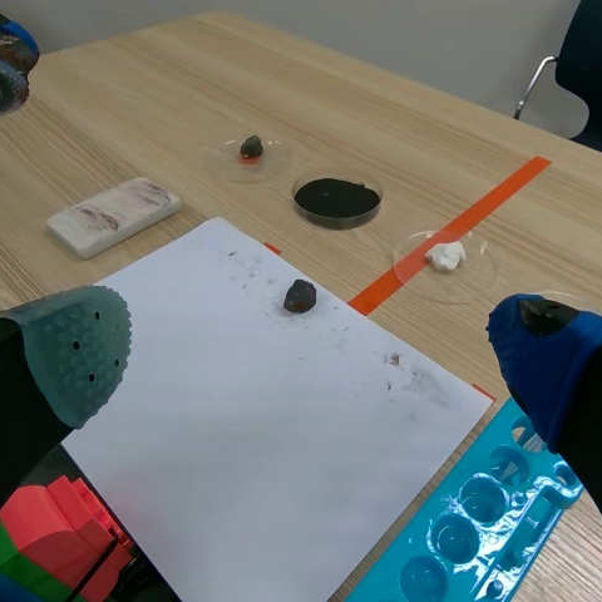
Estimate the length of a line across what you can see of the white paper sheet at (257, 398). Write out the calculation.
Actual size: about 21.7 cm
Edges: (150, 557), (329, 293)
Apparent size = sqrt((329 - 150)^2 + (557 - 293)^2) = 319 px
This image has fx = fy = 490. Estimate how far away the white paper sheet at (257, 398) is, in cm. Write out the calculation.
Depth = focal length * actual size / apparent size = 490 * 21.7 / 319 = 33.3 cm
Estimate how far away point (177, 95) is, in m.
0.64
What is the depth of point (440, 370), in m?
0.35
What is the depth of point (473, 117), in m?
0.62
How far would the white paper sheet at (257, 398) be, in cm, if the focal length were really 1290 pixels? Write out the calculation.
Depth = focal length * actual size / apparent size = 1290 * 21.7 / 319 = 87.8 cm
